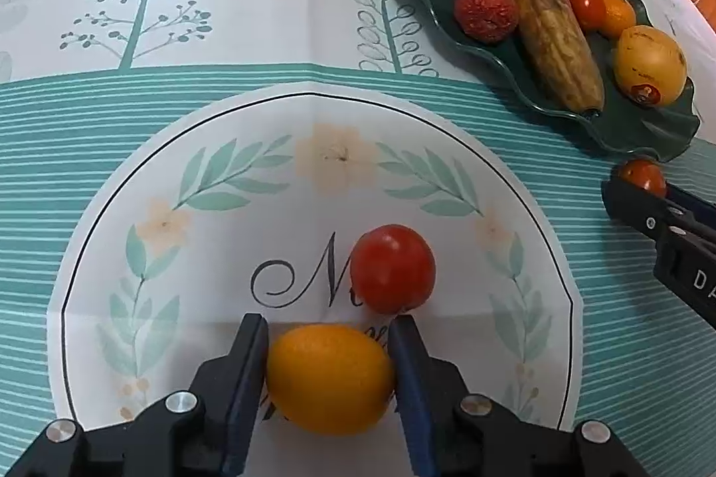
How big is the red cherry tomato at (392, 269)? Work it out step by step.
Physical size ~ 2.7 cm
Endpoints: (378, 227), (406, 310)
Size in pixels = sqrt((406 - 378)**2 + (310 - 227)**2) = 88 px
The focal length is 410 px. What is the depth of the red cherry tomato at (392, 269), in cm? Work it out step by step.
Distance = focal length * physical size / size in pixels = 410 * 2.7 / 88 = 12.6 cm
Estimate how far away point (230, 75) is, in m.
0.17
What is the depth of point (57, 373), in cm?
11.2
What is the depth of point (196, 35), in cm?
17.3
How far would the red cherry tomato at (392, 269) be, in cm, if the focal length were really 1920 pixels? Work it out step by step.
Distance = focal length * physical size / size in pixels = 1920 * 2.7 / 88 = 58.9 cm
